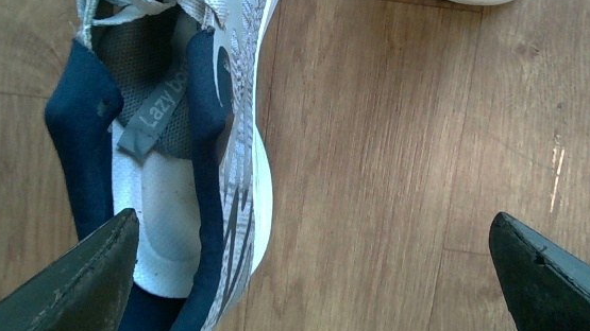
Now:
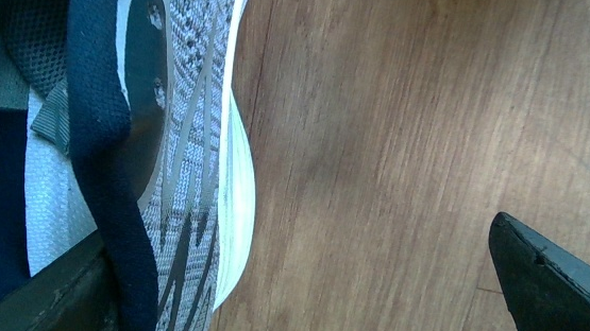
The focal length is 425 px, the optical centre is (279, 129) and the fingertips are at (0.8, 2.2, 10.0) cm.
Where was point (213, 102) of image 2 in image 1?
[248, 116]
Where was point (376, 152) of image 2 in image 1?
[359, 150]
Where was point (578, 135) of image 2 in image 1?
[503, 127]
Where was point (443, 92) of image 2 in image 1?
[404, 103]
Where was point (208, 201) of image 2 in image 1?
[248, 182]
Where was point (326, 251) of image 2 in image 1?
[328, 230]
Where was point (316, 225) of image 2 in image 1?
[318, 209]
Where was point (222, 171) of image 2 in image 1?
[254, 163]
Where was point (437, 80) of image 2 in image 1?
[398, 94]
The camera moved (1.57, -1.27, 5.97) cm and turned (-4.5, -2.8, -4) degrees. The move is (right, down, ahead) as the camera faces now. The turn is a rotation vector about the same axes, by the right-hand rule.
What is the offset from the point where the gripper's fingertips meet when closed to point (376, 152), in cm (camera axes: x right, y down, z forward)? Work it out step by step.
Match in image 1: (359, 150)
Lens distortion: small
Corrected for the turn = (359, 150) rotated by (4.5, 2.8, 4) degrees = (380, 123)
Disparity in y = 123 - 152 = -29 px
Pixels from centre = 123 - 129 = -6 px
Depth = (focal length · move down - pixels from centre · move ahead) / disparity = (425 · (-1.27) - (-6) · 5.97) / (-29) = (-539.75 - (-35.82)) / (-29) = -503.93 / (-29) = 17.4 cm
Right of the camera = (x - centre x) · depth / focal length = (376 - 279) · 17.4 / 425 = 4.0 cm
Down from the camera = (y - centre y) · depth / focal length = (152 - 129) · 17.4 / 425 = 0.9 cm
Offset = (right, down, depth) - fingertips = (4.0, 0.9, 17.4) - (0.8, 2.2, 10.0) = (3.2, -1.3, 7.4) cm
Between the fingers? no
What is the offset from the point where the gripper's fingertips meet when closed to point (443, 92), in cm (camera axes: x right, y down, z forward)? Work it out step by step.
Match in image 1: (404, 103)
Lens distortion: small
Corrected for the turn = (404, 103) rotated by (4.5, 2.8, 4) degrees = (431, 78)
Disparity in y = 78 - 92 = -14 px
Pixels from centre = 78 - 129 = -51 px
Depth = (focal length · move down - pixels from centre · move ahead) / disparity = (425 · (-1.27) - (-51) · 5.97) / (-14) = (-539.75 - (-304.47)) / (-14) = -235.28 / (-14) = 16.8 cm
Right of the camera = (x - centre x) · depth / focal length = (443 - 279) · 16.8 / 425 = 6.5 cm
Down from the camera = (y - centre y) · depth / focal length = (92 - 129) · 16.8 / 425 = -1.5 cm
Offset = (right, down, depth) - fingertips = (6.5, -1.5, 16.8) - (0.8, 2.2, 10.0) = (5.7, -3.7, 6.8) cm
Between the fingers? no
